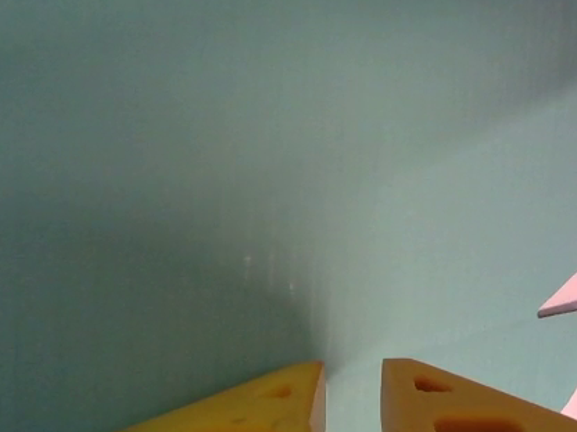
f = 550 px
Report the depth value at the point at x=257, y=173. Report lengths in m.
That's 0.085 m.
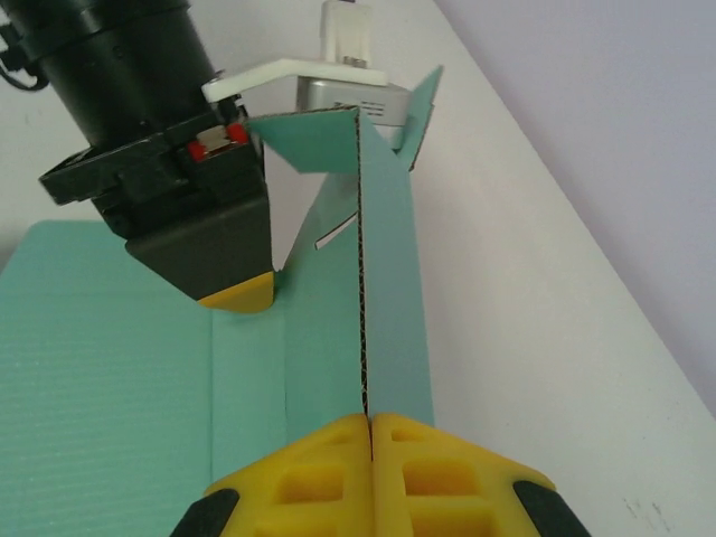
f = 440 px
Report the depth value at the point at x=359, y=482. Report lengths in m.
That's 0.065 m.
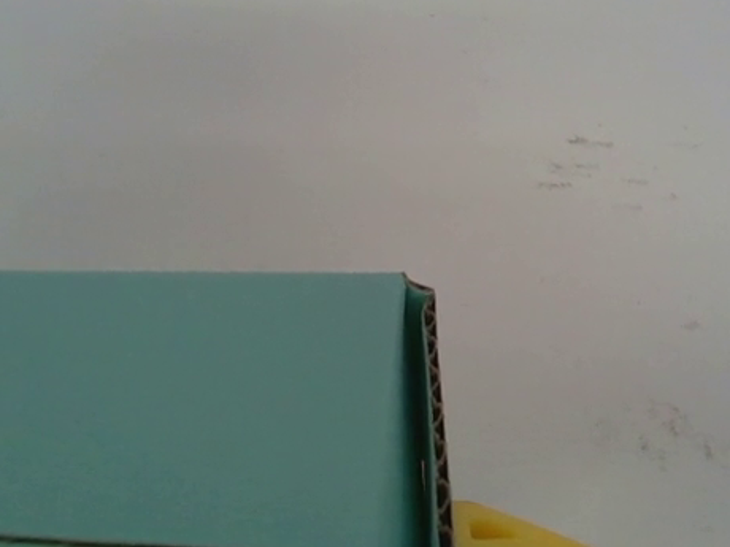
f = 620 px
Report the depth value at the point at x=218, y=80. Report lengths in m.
That's 0.299 m.
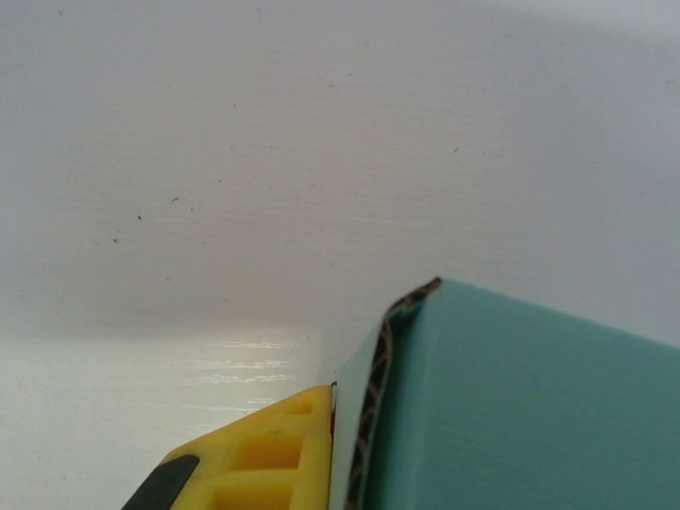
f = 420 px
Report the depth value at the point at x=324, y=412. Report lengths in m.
That's 0.077 m.
